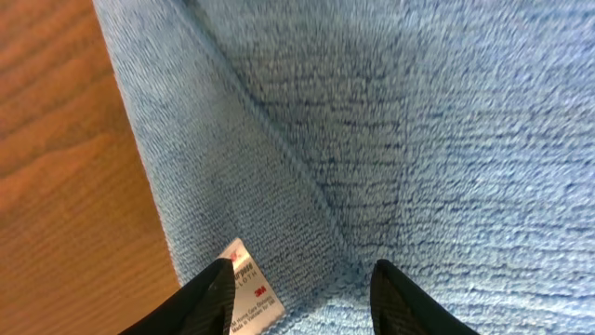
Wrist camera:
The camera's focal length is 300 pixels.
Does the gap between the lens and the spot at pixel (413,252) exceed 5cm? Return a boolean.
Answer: true
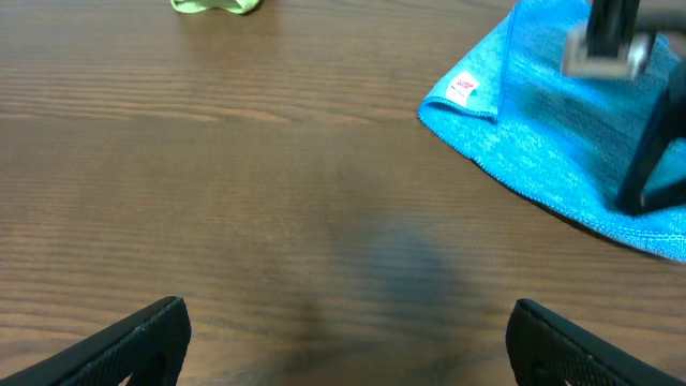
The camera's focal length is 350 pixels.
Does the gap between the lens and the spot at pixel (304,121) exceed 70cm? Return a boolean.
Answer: false
